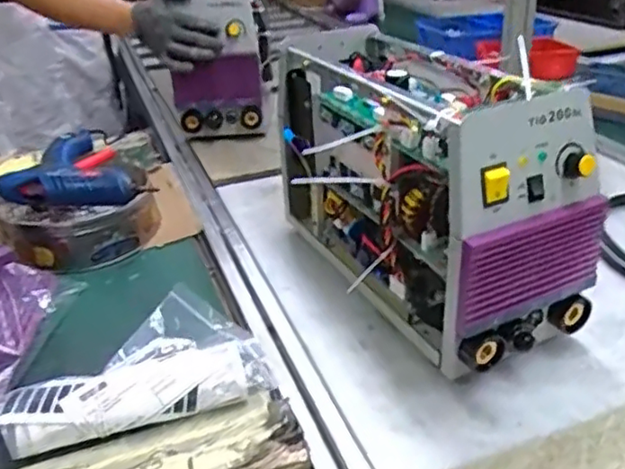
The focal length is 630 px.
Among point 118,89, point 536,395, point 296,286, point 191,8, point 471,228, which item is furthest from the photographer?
point 118,89

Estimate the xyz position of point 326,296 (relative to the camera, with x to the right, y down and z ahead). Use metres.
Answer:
(0.016, 0.068, 0.691)

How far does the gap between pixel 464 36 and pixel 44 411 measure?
4.345 feet

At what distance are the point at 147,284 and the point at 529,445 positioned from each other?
41.7 cm

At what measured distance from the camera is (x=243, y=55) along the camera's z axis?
108.2cm

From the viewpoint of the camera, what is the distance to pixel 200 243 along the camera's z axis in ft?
2.556

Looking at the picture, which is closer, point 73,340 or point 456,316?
point 456,316

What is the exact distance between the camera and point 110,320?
0.629 metres

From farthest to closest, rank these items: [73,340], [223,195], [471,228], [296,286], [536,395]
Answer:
[223,195], [296,286], [73,340], [536,395], [471,228]

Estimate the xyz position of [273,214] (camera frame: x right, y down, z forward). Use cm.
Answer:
(-5.3, -2.8, 87.1)

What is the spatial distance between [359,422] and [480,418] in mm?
102

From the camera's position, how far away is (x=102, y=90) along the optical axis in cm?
130.7

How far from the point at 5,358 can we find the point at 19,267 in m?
0.141

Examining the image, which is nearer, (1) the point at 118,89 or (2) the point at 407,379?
(2) the point at 407,379

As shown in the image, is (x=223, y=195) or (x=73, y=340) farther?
(x=223, y=195)

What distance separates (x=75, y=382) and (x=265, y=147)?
0.644 meters

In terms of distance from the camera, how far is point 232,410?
20.69 inches

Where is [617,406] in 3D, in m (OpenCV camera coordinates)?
(0.260, 0.147, 0.533)

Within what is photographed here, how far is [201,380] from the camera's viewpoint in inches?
20.26

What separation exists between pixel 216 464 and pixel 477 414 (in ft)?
0.720

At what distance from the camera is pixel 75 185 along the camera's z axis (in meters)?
0.738

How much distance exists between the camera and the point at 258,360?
0.539 m

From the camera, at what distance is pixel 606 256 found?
684mm
